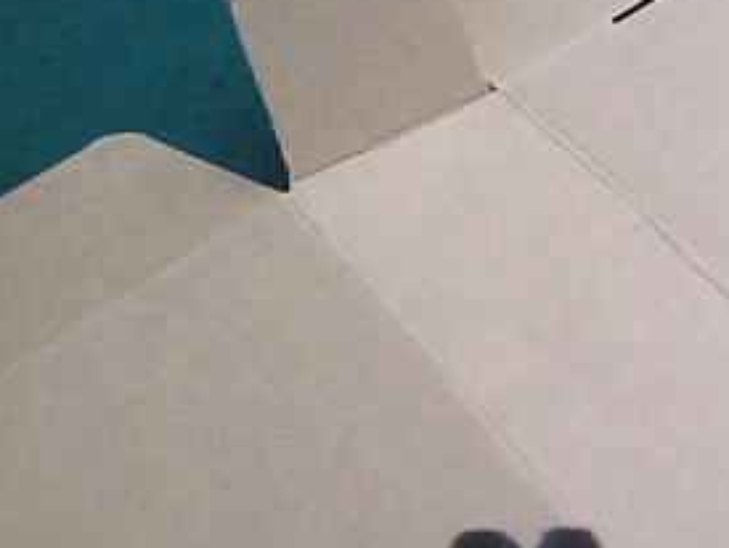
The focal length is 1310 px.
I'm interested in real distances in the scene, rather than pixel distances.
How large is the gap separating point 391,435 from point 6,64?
0.277 m

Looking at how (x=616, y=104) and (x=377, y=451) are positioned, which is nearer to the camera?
(x=377, y=451)

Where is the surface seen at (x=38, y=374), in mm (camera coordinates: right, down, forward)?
(-116, 36, 486)

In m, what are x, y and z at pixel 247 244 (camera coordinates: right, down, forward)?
(-0.044, -0.011, 0.504)

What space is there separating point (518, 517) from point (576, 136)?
0.168 m

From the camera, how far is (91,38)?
600 mm

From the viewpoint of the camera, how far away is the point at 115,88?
22.74 inches

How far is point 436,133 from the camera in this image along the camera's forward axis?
52.1cm

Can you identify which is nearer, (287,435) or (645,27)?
(287,435)

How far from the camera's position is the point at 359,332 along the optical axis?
1.527 ft

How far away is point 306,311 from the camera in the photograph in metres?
0.477

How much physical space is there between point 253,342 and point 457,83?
0.450ft

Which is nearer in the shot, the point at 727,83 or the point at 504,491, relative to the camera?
the point at 504,491

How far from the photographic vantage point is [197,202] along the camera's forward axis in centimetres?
52.4

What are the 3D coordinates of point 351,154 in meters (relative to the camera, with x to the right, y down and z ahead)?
(-0.005, -0.047, 0.520)

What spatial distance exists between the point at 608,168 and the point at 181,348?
0.172 m

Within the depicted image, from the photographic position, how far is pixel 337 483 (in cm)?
42.8

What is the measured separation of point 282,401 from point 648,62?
205mm

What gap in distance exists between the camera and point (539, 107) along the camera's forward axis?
51.9 centimetres

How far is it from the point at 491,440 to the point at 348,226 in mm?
114

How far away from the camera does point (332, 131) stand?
1.680 feet
